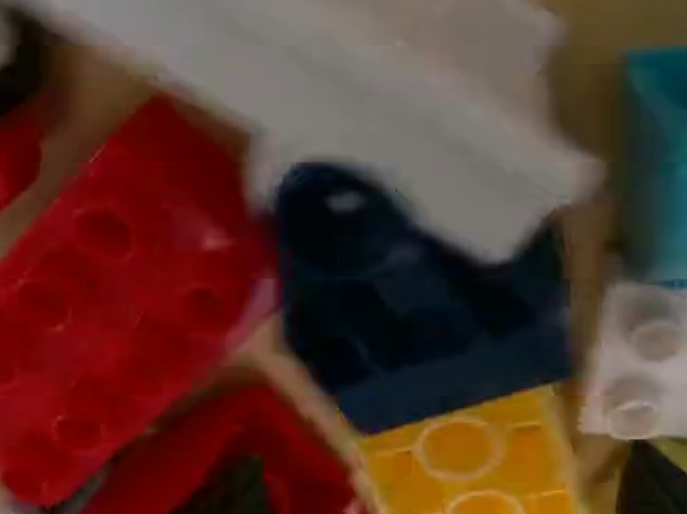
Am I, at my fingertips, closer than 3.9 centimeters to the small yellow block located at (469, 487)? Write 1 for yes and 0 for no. 1
